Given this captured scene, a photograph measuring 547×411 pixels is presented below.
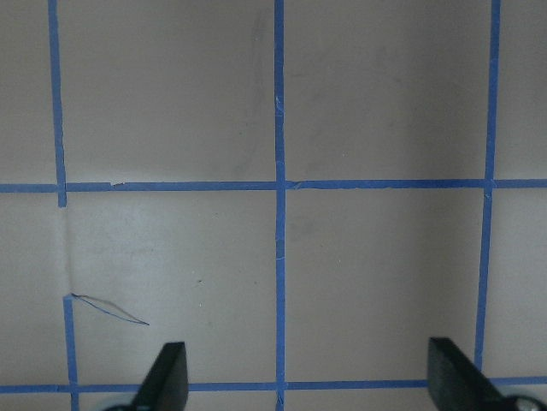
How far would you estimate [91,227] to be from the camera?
45.3 cm

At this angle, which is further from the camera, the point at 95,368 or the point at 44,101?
the point at 95,368

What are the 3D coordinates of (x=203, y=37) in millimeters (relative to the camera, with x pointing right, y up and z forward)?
(-77, 182, 431)

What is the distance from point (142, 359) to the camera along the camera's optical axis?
473 mm

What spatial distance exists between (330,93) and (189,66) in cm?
15.7

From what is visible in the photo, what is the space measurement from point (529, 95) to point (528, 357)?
12.32 inches

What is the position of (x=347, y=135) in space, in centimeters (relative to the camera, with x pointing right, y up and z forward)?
(8.1, 7.8, 44.7)

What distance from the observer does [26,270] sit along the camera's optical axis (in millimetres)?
457

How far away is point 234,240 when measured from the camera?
1.504ft

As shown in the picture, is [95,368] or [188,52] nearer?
[188,52]

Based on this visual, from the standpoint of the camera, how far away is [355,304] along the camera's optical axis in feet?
1.544

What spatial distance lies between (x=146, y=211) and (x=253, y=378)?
23.6cm

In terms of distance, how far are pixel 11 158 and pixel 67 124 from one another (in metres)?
0.074

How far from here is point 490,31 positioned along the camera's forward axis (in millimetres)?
436

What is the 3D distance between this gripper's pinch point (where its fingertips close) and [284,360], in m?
0.341

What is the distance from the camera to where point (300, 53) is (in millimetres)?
435

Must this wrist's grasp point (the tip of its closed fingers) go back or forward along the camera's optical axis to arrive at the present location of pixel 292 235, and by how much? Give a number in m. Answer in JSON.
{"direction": "forward", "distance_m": 0.299}

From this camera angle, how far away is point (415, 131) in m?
0.448

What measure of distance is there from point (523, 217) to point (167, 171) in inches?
16.33

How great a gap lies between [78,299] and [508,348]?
1.700ft

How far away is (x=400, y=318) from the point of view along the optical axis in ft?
1.554

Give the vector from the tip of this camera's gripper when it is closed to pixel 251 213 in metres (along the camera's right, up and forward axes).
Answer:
(-0.039, 0.048, 0.295)

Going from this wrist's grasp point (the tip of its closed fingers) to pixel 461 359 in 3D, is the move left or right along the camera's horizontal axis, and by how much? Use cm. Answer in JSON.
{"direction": "right", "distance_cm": 4.8}

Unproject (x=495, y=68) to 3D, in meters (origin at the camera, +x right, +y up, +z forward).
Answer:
(0.245, 0.153, 0.441)
